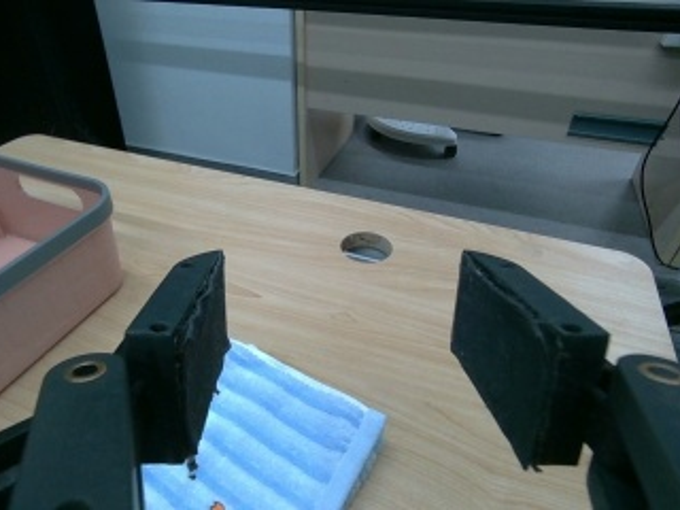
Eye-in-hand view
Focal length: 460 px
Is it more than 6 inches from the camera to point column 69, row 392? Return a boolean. False
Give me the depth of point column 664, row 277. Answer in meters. 1.37 meters.
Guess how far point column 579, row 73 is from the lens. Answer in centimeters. The camera is 120 centimeters from point column 579, row 73.
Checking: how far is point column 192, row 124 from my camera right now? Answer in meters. Estimated at 1.63 meters.
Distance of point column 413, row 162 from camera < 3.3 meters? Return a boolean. True
